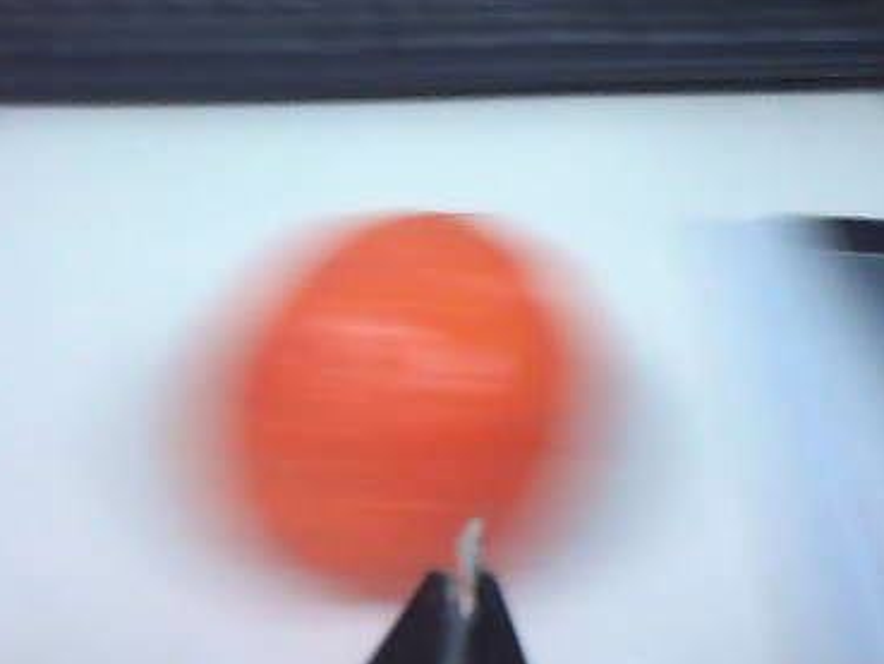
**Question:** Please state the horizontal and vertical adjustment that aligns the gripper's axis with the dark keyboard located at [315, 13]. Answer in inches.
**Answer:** Move the gripper 3.4 inches left and 2.4 inches down.

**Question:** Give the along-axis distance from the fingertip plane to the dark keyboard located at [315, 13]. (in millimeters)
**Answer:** 312 millimeters in the pointing direction.

